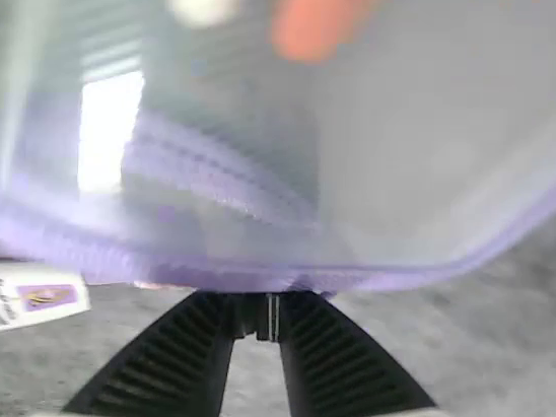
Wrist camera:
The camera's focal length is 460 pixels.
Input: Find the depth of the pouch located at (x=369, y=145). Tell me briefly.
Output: Roughly 0.113 m.
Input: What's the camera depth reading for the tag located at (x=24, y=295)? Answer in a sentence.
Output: I'd estimate 0.156 m.
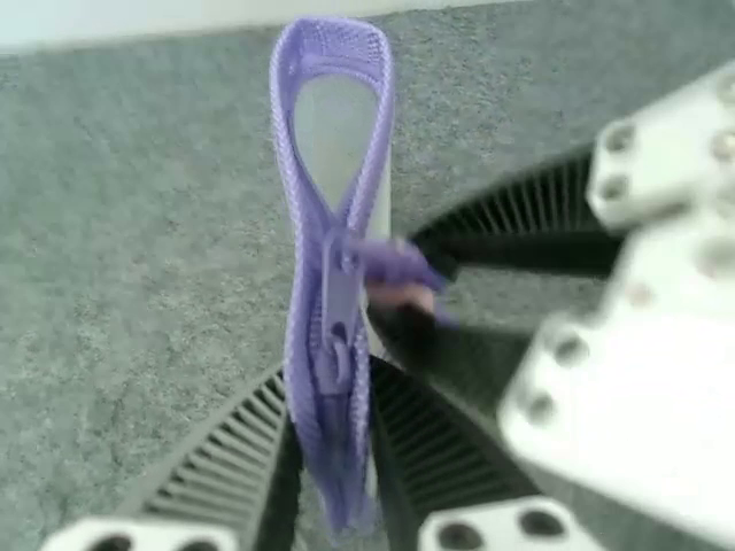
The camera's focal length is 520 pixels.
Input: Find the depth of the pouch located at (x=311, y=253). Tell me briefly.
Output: Roughly 0.115 m.
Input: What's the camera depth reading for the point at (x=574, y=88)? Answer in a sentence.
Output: I'd estimate 0.480 m.
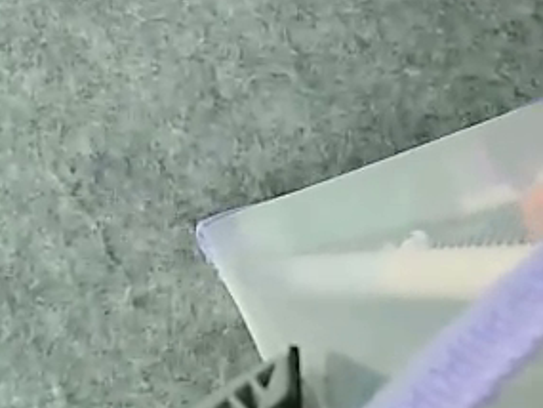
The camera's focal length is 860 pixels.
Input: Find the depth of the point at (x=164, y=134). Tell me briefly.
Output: Roughly 0.300 m.
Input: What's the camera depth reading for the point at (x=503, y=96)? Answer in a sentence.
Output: I'd estimate 0.305 m.
